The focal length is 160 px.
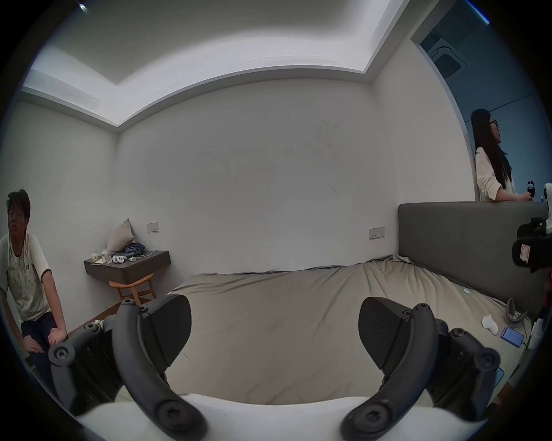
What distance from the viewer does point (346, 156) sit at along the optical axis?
1.272 m

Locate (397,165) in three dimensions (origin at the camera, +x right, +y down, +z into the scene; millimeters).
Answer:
(1153, -528, 1221)

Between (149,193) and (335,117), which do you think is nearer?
(335,117)

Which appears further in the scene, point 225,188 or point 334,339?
point 225,188

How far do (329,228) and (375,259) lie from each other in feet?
1.815

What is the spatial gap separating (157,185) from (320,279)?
5.761ft

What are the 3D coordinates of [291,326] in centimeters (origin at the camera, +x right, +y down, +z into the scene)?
(7.2, 48.5, 64.9)

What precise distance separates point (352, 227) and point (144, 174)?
7.144 ft

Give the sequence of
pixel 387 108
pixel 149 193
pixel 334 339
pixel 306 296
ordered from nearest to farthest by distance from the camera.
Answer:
pixel 334 339, pixel 306 296, pixel 387 108, pixel 149 193

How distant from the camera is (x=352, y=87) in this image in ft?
3.940

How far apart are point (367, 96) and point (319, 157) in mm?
971

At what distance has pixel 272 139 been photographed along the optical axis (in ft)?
4.228

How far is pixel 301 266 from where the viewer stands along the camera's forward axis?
4.446 feet

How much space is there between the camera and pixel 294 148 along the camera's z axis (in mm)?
1288

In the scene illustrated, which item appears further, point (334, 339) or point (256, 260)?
point (256, 260)

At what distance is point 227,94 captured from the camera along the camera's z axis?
49.73 inches

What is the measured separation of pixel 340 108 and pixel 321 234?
1.214m

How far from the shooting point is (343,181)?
1.289 meters

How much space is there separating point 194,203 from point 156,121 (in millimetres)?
1168

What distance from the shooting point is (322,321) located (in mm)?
657

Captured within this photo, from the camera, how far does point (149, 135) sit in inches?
52.10

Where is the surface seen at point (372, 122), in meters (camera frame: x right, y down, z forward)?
(0.938, -0.963, 1.227)

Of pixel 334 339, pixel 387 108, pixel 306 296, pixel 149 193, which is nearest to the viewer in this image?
pixel 334 339
